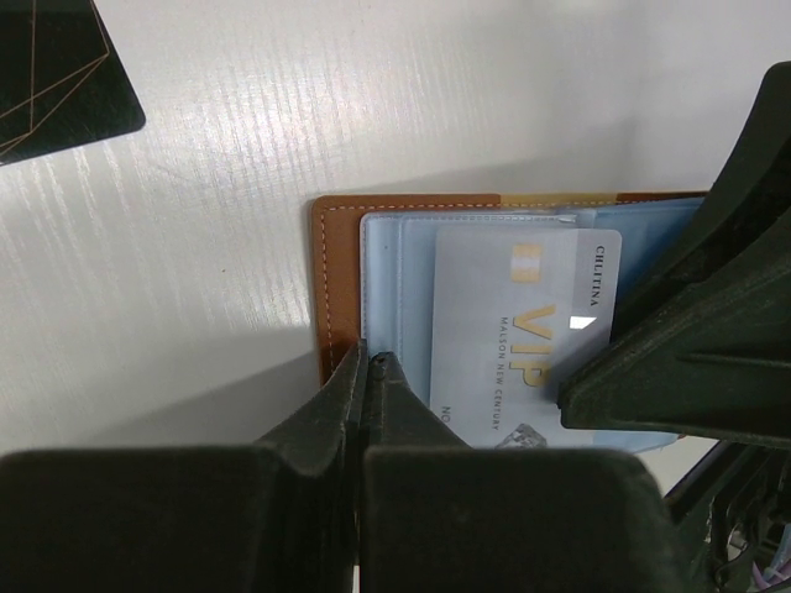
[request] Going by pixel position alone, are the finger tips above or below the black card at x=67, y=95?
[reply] In the picture, the finger tips are below the black card at x=67, y=95.
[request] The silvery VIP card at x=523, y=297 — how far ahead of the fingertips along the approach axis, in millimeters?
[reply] 10 millimeters ahead.
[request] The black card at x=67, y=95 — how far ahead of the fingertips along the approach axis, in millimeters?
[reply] 21 millimeters ahead.
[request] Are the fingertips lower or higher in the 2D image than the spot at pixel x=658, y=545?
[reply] The fingertips are higher in the 2D image.
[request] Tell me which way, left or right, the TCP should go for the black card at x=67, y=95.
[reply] From what I can see, left.
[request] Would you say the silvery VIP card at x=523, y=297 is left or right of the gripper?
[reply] Right, no doubt.
